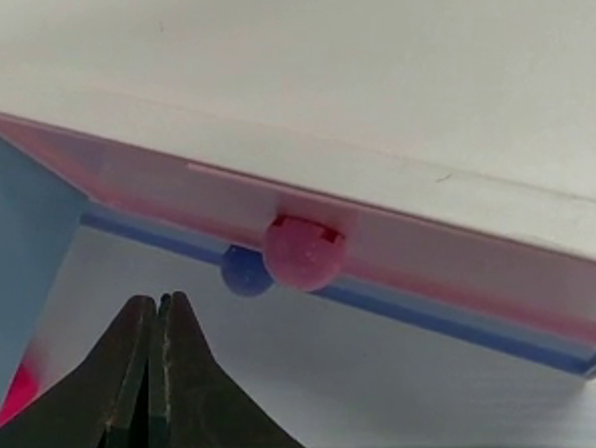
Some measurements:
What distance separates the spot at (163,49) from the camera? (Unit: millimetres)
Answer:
It's roughly 161 millimetres from the lens.
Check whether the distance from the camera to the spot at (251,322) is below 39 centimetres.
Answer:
yes
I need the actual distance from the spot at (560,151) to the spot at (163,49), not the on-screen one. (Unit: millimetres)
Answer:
78 millimetres or so.
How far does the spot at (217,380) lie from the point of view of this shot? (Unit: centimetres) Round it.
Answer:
Looks like 10 centimetres.
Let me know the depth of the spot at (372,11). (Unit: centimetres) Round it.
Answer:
Roughly 15 centimetres.
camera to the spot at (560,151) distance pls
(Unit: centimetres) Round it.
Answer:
Depth: 14 centimetres.
